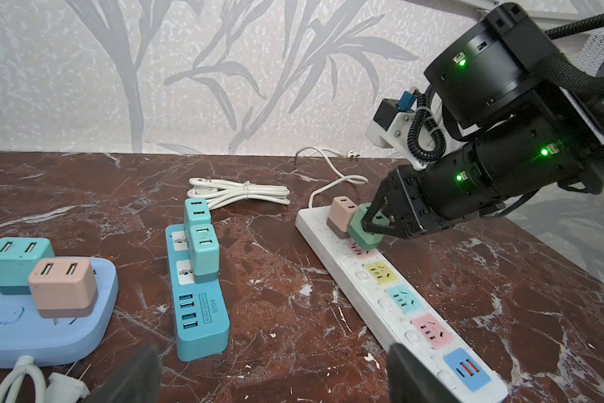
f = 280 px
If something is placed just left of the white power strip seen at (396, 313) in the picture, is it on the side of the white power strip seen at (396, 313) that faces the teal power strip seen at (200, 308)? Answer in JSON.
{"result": "yes"}

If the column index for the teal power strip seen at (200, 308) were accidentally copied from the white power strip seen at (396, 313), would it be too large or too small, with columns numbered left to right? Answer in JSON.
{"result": "too large"}

